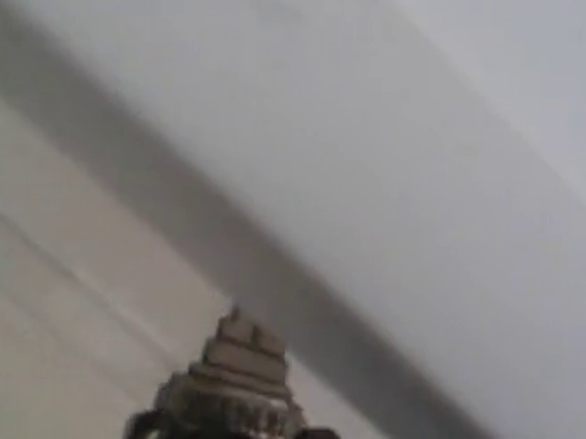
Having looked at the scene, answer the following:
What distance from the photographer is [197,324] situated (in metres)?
0.301

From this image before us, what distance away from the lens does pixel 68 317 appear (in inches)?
11.23

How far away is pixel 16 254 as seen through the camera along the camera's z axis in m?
0.281

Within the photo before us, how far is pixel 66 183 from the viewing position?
0.935 feet

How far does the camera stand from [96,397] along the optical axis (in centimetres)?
28.6

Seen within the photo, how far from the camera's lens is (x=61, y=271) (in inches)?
11.23
